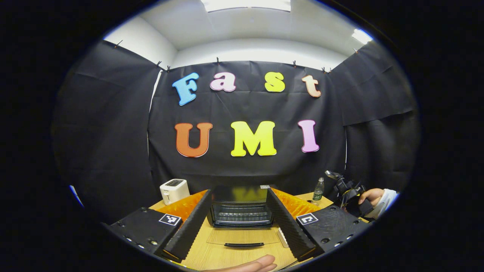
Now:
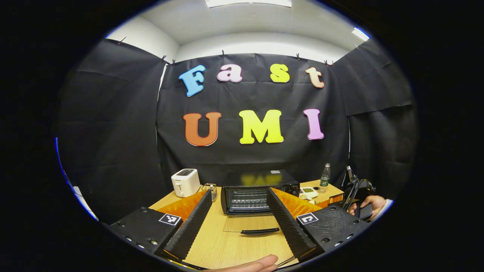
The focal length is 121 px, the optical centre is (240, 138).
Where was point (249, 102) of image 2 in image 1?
[242, 112]
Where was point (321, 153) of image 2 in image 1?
[316, 166]
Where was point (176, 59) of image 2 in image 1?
[171, 65]
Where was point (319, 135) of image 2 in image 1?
[314, 148]
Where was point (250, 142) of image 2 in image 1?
[241, 155]
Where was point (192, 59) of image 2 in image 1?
[186, 66]
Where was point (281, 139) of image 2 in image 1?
[274, 152]
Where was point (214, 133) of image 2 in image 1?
[205, 144]
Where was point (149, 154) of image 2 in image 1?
[140, 162]
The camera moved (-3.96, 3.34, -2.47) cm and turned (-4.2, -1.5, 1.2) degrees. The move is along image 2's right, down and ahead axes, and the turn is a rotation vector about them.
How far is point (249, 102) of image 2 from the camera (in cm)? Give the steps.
Same point in image 1: (242, 112)
Lens distortion: too large to triangulate
Estimated depth: about 90.1 cm
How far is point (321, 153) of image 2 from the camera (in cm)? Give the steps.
Same point in image 1: (316, 166)
Lens distortion: too large to triangulate
Estimated depth: about 81.0 cm
